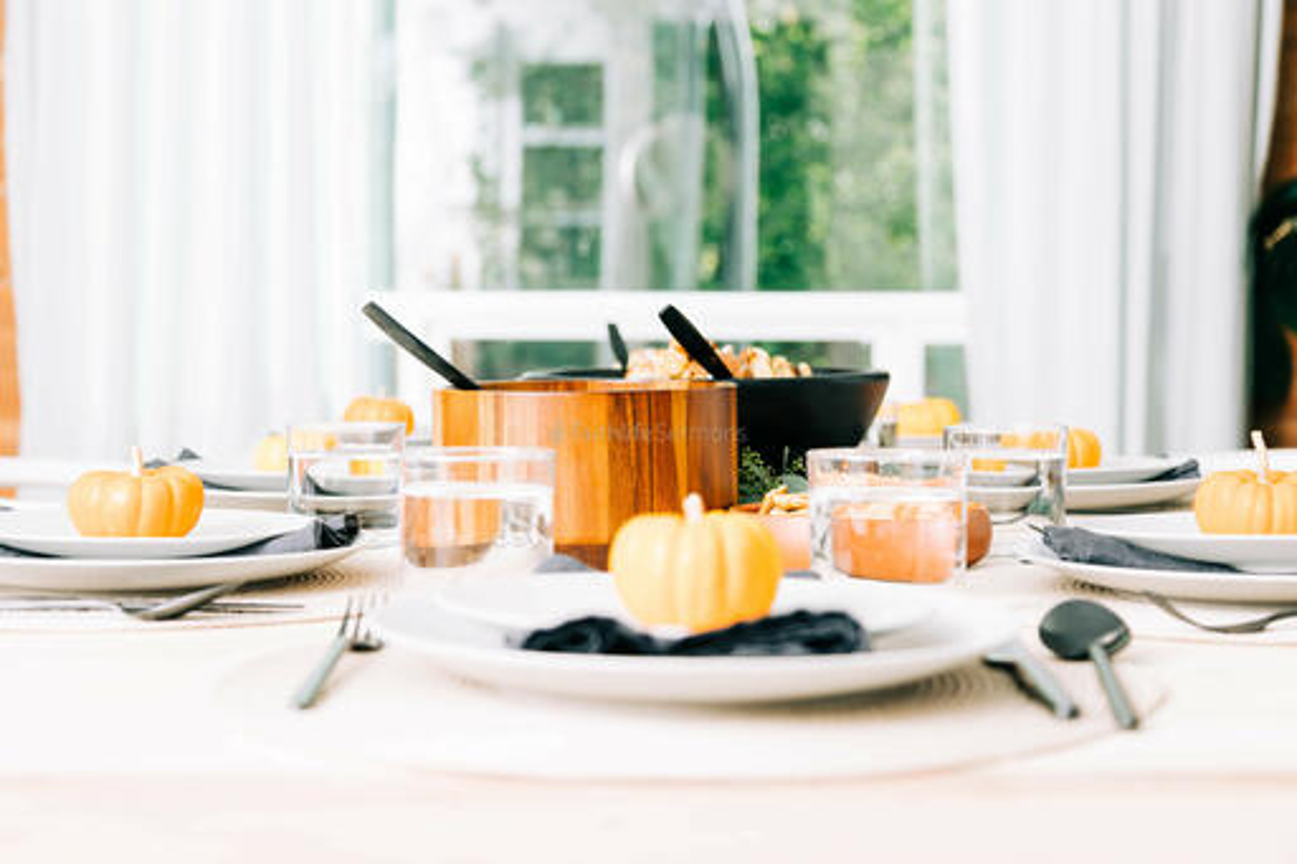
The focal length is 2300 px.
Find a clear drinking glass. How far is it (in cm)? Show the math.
Location: (887, 513)
Edge pixels: (811, 502), (966, 525)
Span in pixels = √((966 − 811)² + (525 − 502)²) = 157 px
True span ≈ 8.7 cm
Depth = focal length × true span / span in pixels = 2300 × 8.7 / 157 = 127.5 cm
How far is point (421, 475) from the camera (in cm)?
120.4
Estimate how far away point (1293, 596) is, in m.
1.197
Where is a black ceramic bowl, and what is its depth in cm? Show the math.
Location: (794, 409)
Edge pixels: (525, 376), (877, 411)
Span in pixels = √((877 − 525)² + (411 − 376)²) = 354 px
True span ≈ 25.2 cm
Depth = focal length × true span / span in pixels = 2300 × 25.2 / 354 = 163.7 cm
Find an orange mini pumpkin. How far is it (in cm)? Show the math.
Location: (695, 568)
Edge pixels: (609, 563), (781, 571)
Span in pixels = √((781 − 609)² + (571 − 563)²) = 172 px
True span ≈ 7.7 cm
Depth = focal length × true span / span in pixels = 2300 × 7.7 / 172 = 103.0 cm
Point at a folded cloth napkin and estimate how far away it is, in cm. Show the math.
Location: (710, 644)
Edge pixels: (520, 644), (867, 637)
Span in pixels = √((867 − 520)² + (644 − 637)²) = 347 px
True span ≈ 14.5 cm
Depth = focal length × true span / span in pixels = 2300 × 14.5 / 347 = 96.1 cm
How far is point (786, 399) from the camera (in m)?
1.620
